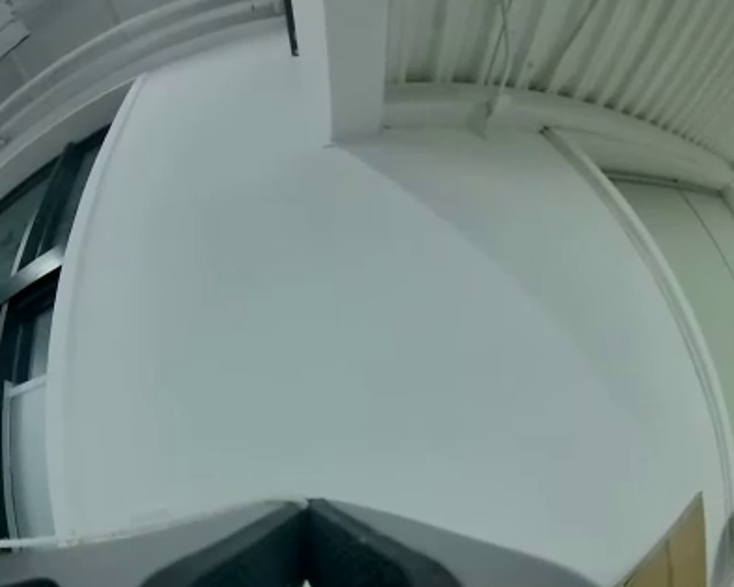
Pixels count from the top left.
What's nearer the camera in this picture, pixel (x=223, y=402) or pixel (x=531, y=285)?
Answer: Pixel (x=223, y=402)
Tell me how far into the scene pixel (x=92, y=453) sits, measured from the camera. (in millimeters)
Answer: Roughly 451 millimeters
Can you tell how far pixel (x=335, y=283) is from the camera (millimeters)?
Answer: Roughly 768 millimeters
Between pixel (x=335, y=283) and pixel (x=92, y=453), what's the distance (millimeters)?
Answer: Roughly 840 millimeters
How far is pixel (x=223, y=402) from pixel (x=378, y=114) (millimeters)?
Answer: Roughly 1150 millimeters
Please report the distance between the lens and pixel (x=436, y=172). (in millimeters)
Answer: Roughly 1057 millimeters
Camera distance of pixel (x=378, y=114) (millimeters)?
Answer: Roughly 1073 millimeters
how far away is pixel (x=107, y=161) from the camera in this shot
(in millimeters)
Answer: Roughly 1121 millimeters
